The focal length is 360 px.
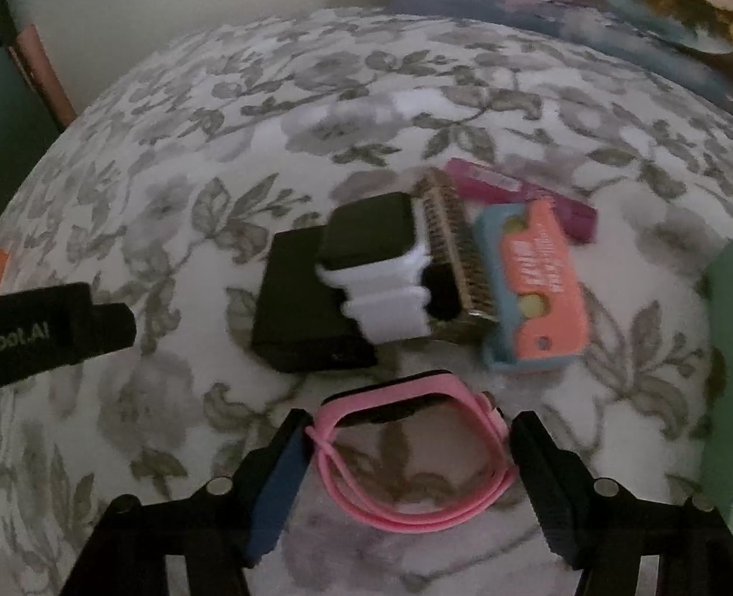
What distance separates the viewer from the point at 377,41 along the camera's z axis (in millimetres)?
286

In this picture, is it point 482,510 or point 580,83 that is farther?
point 580,83

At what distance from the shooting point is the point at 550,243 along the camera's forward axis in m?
0.128

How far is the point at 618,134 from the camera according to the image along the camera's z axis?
18.2 cm

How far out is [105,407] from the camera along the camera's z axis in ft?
0.488

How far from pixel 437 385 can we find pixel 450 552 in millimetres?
62

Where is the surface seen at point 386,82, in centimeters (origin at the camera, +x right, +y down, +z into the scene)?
(1.1, -16.3, 23.8)

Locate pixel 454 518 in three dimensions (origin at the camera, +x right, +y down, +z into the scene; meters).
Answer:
(0.027, 0.071, 0.099)

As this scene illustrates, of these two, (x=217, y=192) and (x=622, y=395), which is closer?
(x=622, y=395)

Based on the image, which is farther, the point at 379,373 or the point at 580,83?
the point at 580,83

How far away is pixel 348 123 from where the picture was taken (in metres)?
0.215

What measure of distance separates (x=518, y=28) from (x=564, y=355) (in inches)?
14.52

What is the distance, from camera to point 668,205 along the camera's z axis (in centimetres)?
15.0

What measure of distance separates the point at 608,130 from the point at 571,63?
0.373 ft

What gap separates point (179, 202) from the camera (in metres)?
0.208

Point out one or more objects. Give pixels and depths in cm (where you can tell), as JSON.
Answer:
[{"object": "mint-rimmed tray", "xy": [724, 375]}, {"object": "coral card", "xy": [537, 288], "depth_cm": 12.0}, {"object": "pink watch band", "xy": [408, 457]}]

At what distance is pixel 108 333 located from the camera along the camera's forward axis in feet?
0.372

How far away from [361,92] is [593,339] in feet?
0.732
